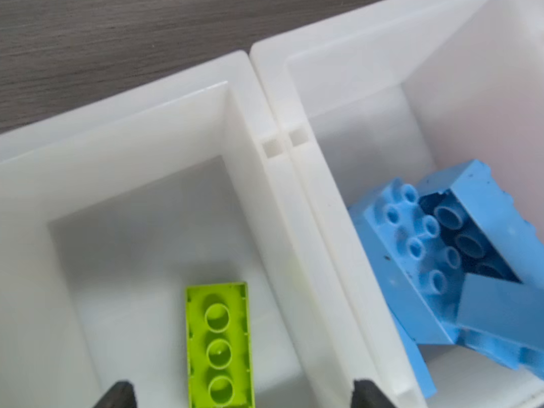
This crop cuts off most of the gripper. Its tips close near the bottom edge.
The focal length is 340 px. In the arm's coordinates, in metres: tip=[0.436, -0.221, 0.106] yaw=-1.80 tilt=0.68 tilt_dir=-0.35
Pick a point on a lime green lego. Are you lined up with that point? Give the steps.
Lime green lego: pixel (215, 306)
Spot straight below the gripper: (222, 353)
Gap right in the picture ≈ -0.003 m
Gap up in the picture ≈ 0.022 m
Picture right, in the arm's axes = (cos(yaw), sin(yaw)) = (cos(-1.80), sin(-1.80)) = (-0.227, -0.974)
Picture up, in the arm's axes = (-sin(yaw), cos(yaw)) = (0.974, -0.227)
Move = gap right × picture right + gap up × picture up = -0.003 × (-0.227, -0.974) + 0.022 × (0.974, -0.227) = (0.022, -0.002) m
Target = tip + move = (0.436, -0.221) + (0.022, -0.002) = (0.458, -0.223) m
Length of the move = √(0.022² + (-0.002)²) = 0.022 m
Lined up (within 0.02 m)? 0.022 ≥ 0.02, so no
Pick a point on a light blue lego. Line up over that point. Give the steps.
Light blue lego: pixel (518, 322)
Spot straight below the gripper: (222, 353)
Gap right in the picture ≈ 0.101 m
Gap up in the picture ≈ 0.017 m
Picture right, in the arm's axes = (cos(yaw), sin(yaw)) = (cos(-1.80), sin(-1.80)) = (-0.227, -0.974)
Picture up, in the arm's axes = (-sin(yaw), cos(yaw)) = (0.974, -0.227)
Move = gap right × picture right + gap up × picture up = 0.101 × (-0.227, -0.974) + 0.017 × (0.974, -0.227) = (-0.006, -0.102) m
Target = tip + move = (0.436, -0.221) + (-0.006, -0.102) = (0.430, -0.323) m
Length of the move = √((-0.006)² + (-0.102)²) = 0.102 m
Lined up before moving (within 0.02 m)? 0.102 ≥ 0.02, so no
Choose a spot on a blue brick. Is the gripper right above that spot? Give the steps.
Blue brick: pixel (502, 249)
Spot straight below the gripper: (222, 353)
Gap right in the picture ≈ 0.116 m
Gap up in the picture ≈ 0.044 m
Picture right, in the arm's axes = (cos(yaw), sin(yaw)) = (cos(-1.80), sin(-1.80)) = (-0.227, -0.974)
Picture up, in the arm's axes = (-sin(yaw), cos(yaw)) = (0.974, -0.227)
Move = gap right × picture right + gap up × picture up = 0.116 × (-0.227, -0.974) + 0.044 × (0.974, -0.227) = (0.017, -0.123) m
Target = tip + move = (0.436, -0.221) + (0.017, -0.123) = (0.453, -0.344) m
Length of the move = √(0.017² + (-0.123)²) = 0.124 m
Lined up (within 0.02 m)? 0.124 ≥ 0.02, so no
